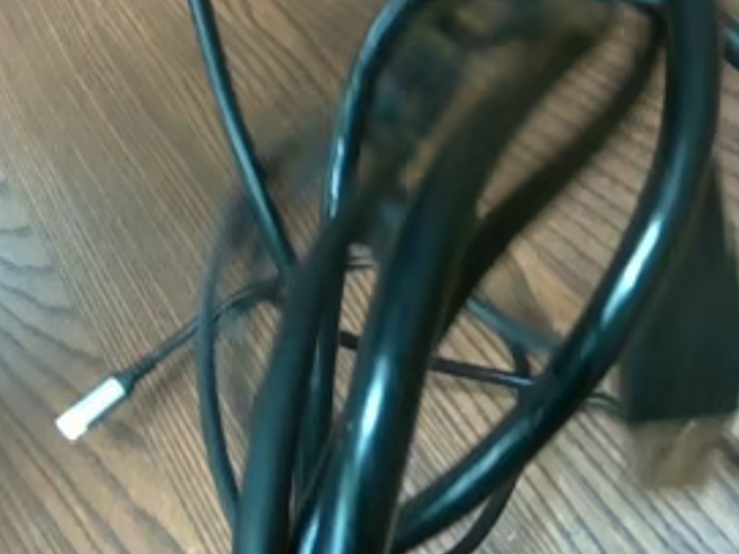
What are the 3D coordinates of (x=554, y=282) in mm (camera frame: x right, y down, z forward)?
(63, 2, 307)

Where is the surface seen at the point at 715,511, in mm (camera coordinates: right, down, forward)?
(100, 68, 261)

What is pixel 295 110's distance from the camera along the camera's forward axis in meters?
0.38

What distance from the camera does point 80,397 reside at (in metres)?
0.38

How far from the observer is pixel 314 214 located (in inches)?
14.18

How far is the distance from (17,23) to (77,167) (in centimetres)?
12.8

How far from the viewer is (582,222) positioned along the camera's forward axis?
31.0 cm

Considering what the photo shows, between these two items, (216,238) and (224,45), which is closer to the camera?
(216,238)

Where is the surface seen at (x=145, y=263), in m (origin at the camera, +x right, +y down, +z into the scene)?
(-0.101, -0.006, 0.391)

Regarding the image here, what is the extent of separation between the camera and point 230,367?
0.35 metres

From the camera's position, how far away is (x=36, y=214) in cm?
43.5

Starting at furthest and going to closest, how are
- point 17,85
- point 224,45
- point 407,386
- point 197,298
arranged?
point 17,85, point 224,45, point 197,298, point 407,386

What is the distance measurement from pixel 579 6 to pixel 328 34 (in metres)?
0.11

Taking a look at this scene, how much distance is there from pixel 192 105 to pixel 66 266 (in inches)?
3.80

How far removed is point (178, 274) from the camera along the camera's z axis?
0.38 m

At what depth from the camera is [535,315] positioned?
306mm

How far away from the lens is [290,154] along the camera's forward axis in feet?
1.24

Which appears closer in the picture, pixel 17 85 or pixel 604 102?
pixel 604 102

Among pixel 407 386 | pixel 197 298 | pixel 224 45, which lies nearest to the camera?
pixel 407 386

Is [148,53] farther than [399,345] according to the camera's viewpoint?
Yes

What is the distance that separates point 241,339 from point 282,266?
0.03m

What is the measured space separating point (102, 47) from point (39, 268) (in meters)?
0.12

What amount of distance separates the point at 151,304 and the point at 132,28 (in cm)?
15.9
